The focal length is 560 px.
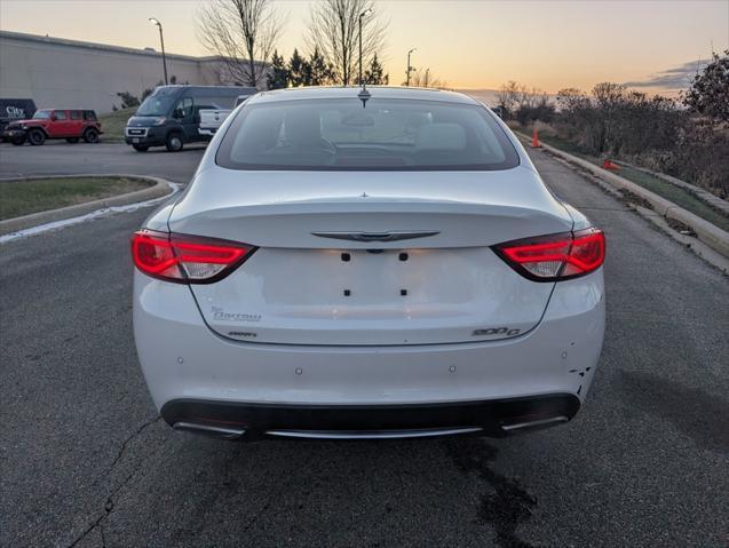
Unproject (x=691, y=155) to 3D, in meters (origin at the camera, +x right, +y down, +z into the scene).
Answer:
(7.87, -2.86, 13.41)

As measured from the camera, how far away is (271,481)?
8.41ft

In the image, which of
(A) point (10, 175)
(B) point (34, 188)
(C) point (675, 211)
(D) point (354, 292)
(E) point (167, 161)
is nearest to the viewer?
(D) point (354, 292)

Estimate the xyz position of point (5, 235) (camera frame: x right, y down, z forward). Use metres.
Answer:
(-4.54, -0.49, 7.05)

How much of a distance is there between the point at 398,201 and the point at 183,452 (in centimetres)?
171

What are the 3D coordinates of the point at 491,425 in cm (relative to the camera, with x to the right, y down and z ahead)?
(49, 58, 215)

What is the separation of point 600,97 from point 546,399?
66.5 feet

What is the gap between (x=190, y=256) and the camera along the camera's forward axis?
206 cm

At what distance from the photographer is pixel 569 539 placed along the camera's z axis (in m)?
2.20

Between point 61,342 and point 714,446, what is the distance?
414 cm

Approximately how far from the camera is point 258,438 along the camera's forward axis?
2.15m

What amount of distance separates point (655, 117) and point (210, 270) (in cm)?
1807

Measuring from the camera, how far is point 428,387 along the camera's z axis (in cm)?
207

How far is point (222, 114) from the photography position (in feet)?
52.2

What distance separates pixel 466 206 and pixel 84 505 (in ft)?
6.68

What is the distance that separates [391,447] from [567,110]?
83.4 feet

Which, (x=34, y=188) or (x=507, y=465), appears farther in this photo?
(x=34, y=188)

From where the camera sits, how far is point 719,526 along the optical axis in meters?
2.27

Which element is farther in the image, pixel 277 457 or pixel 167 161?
pixel 167 161

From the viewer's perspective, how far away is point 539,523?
228 cm

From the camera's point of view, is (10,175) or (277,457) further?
(10,175)

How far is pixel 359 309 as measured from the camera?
2027 millimetres

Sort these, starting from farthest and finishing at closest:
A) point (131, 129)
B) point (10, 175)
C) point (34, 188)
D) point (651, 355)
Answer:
point (131, 129)
point (10, 175)
point (34, 188)
point (651, 355)
